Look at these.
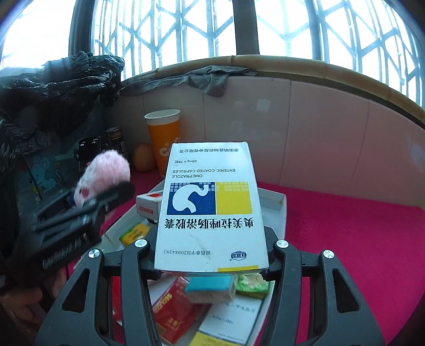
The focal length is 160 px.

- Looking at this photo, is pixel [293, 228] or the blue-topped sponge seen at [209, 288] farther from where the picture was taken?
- pixel [293, 228]
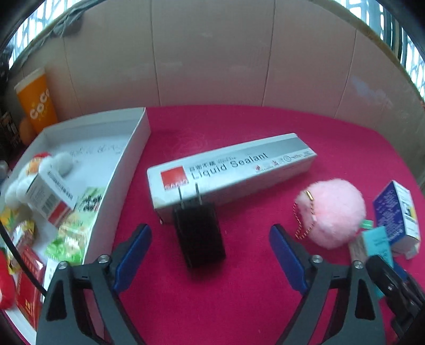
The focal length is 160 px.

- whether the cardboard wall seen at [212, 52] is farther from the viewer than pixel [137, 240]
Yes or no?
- yes
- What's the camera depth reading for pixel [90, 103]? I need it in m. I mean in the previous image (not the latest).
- 0.320m
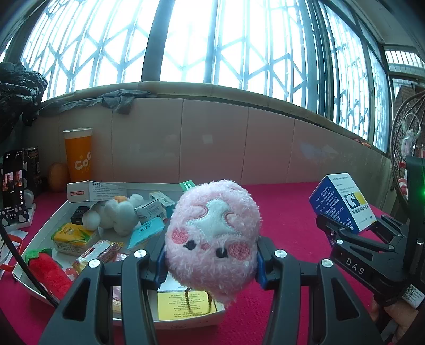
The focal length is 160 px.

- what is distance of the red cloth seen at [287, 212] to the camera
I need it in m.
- 0.378m
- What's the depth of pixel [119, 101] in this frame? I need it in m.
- 0.353m
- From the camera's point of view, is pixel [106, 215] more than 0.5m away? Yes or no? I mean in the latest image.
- no
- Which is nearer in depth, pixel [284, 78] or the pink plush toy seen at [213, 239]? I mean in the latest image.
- the pink plush toy seen at [213, 239]
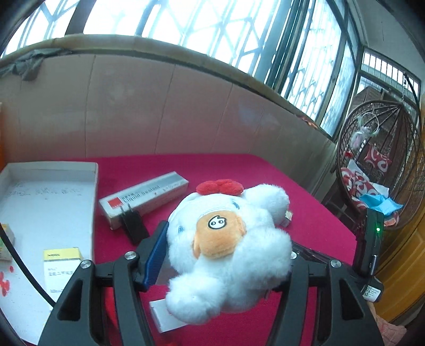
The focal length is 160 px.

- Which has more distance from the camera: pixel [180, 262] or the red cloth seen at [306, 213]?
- the red cloth seen at [306, 213]
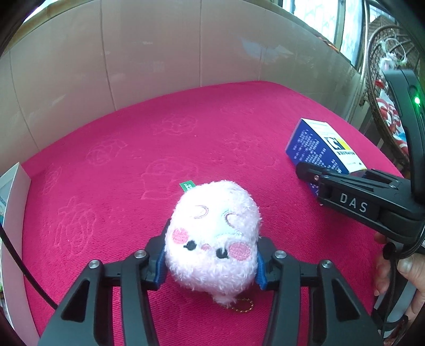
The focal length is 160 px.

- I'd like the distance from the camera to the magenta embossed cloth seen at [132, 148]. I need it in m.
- 0.204m
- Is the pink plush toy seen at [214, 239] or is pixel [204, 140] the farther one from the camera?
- pixel [204, 140]
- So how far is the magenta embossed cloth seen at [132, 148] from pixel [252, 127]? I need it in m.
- 0.186m
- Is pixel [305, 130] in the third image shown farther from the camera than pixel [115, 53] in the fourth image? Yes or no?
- yes
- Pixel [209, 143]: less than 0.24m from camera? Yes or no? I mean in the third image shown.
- no
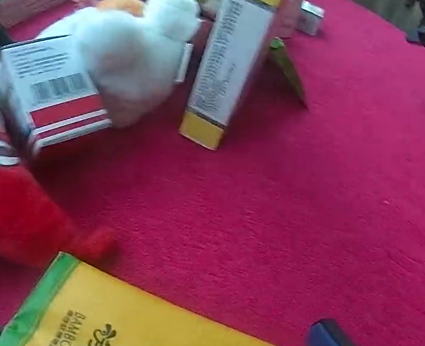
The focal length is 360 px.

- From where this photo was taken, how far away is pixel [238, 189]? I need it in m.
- 0.176m
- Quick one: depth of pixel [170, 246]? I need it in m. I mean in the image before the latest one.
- 0.083m
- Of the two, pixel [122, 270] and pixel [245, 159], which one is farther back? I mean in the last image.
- pixel [245, 159]
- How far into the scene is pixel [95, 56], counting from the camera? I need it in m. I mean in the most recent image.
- 0.149m
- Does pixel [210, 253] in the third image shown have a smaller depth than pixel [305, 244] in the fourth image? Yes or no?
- yes
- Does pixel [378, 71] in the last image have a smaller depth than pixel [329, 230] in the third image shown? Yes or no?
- no
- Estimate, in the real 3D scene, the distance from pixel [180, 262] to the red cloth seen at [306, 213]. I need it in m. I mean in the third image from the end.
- 0.460m
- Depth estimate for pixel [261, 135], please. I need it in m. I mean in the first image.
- 0.355m
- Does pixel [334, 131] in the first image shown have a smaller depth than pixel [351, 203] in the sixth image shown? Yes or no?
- no
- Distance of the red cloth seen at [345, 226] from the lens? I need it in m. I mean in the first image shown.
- 0.247m
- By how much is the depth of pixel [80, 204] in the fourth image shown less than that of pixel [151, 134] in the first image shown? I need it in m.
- 0.146m
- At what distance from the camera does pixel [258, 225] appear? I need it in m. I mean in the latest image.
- 0.163m
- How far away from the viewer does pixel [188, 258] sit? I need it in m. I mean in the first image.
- 0.064m
